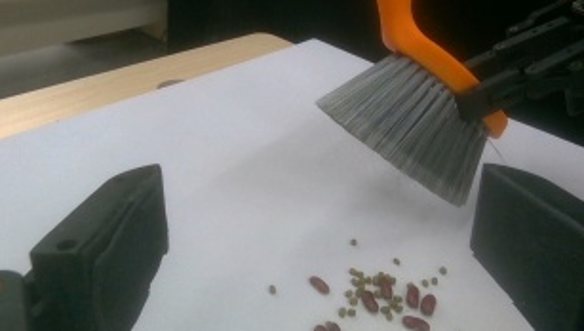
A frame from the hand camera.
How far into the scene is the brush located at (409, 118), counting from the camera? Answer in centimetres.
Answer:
About 27.5 cm.
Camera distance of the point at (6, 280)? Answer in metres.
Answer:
About 0.060 m.
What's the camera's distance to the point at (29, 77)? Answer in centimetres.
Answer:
About 147.0 cm.
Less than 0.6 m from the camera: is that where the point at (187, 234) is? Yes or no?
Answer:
Yes.
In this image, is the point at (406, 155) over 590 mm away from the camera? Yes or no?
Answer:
No.
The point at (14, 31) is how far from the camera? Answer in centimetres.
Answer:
About 125.9 cm.
